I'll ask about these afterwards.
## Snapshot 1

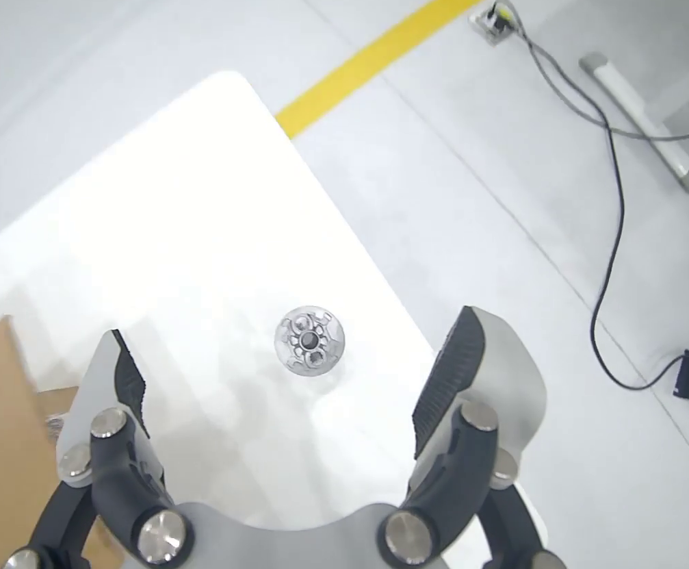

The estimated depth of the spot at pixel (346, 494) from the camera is 312 millimetres.
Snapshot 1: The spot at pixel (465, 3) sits 1060 millimetres from the camera.
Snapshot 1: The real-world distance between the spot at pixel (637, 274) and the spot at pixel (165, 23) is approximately 1632 millimetres.
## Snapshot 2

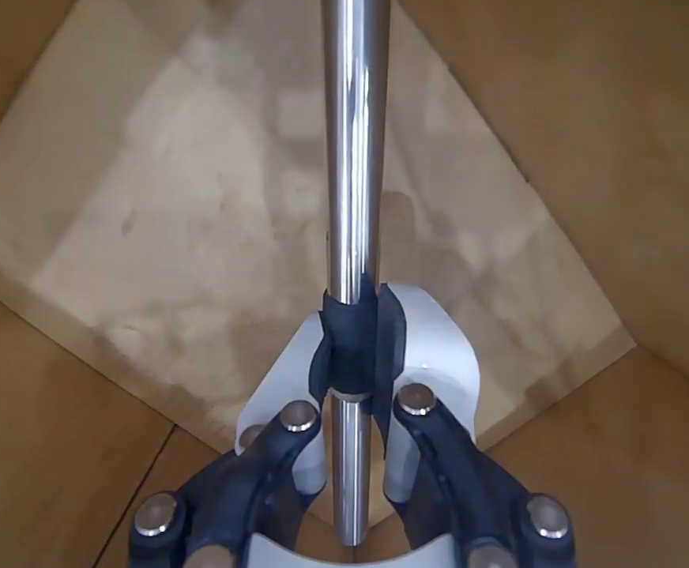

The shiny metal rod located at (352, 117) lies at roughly 92 millimetres from the camera.
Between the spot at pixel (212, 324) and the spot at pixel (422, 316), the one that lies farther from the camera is the spot at pixel (212, 324).
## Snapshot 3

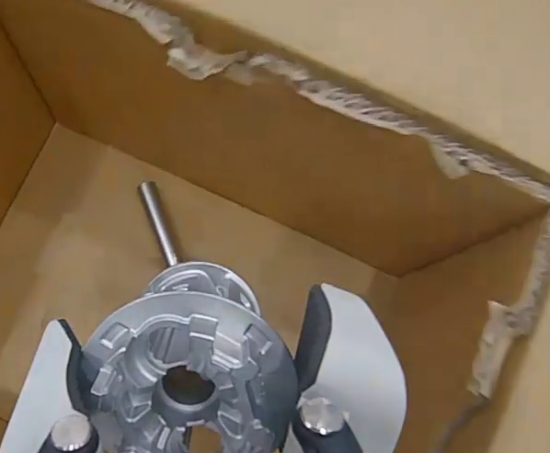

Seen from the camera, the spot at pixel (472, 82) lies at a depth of 218 millimetres.
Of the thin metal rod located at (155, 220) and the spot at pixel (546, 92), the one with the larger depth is the thin metal rod located at (155, 220).
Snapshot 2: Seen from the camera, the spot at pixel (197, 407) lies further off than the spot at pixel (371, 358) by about 91 millimetres.
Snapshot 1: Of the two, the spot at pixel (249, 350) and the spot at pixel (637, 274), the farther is the spot at pixel (637, 274).
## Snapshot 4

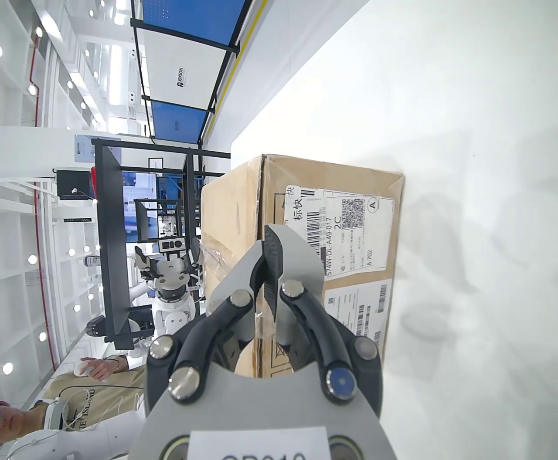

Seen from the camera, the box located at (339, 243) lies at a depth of 183 millimetres.
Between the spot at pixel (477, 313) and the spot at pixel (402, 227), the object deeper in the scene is the spot at pixel (402, 227).
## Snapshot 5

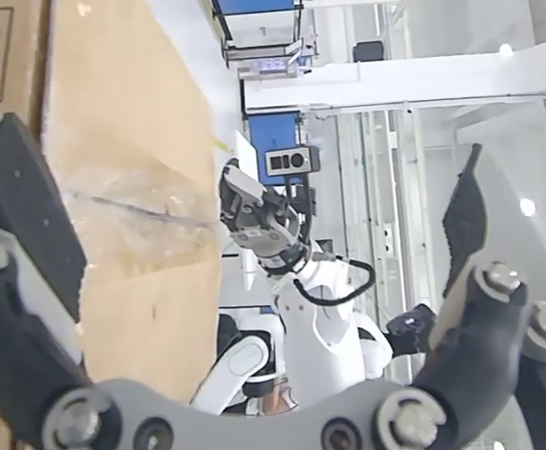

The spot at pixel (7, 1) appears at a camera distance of 127 millimetres.
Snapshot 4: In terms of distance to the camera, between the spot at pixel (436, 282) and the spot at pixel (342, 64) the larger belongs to the spot at pixel (342, 64).
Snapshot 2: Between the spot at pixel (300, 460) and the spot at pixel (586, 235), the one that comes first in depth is the spot at pixel (300, 460).
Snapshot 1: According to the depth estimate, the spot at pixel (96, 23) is 1043 millimetres from the camera.
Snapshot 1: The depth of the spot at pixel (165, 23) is 1046 millimetres.
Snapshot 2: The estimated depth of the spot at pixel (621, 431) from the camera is 179 millimetres.
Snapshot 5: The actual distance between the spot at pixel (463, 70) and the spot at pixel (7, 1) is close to 7763 millimetres.
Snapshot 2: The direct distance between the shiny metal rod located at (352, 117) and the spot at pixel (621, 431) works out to 199 millimetres.
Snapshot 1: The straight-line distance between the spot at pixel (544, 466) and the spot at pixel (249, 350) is 901 millimetres.
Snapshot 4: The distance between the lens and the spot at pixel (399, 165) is 225 millimetres.
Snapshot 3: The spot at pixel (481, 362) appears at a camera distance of 200 millimetres.
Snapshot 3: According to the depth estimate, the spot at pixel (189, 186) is 350 millimetres from the camera.
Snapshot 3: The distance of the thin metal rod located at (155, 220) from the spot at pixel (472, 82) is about 211 millimetres.
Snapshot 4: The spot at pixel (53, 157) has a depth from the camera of 3007 millimetres.
